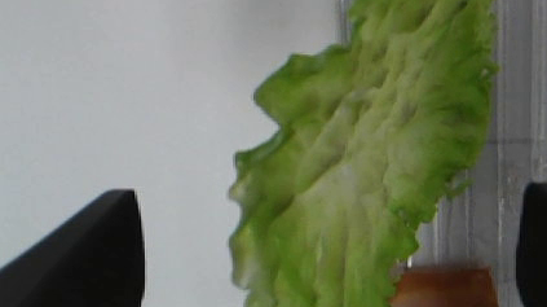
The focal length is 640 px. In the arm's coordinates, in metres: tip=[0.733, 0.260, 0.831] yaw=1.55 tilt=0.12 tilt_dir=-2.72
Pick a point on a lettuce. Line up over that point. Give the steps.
Lettuce: at (380, 117)
Going straight down, the gripper lands at: (332, 176)
Offset right in the picture ≈ 0.012 m
Offset up in the picture ≈ 0.006 m
Picture right, in the arm's axes = (cos(yaw), sin(yaw)) = (cos(1.55), sin(1.55)) = (0.021, 1.000)
Picture up, in the arm's axes = (-sin(yaw), cos(yaw)) = (-1.000, 0.021)
Move = offset right * picture right + offset up * picture up = 0.012 * (0.021, 1.000) + 0.006 * (-1.000, 0.021) = (-0.006, 0.012) m
Target = tip + move = (0.733, 0.260) + (-0.006, 0.012) = (0.727, 0.272) m
Distance to move = sqrt((-0.006)^2 + 0.012^2) = 0.013 m
Lined up already (within 0.02 m)? 0.013 < 0.02, so yes
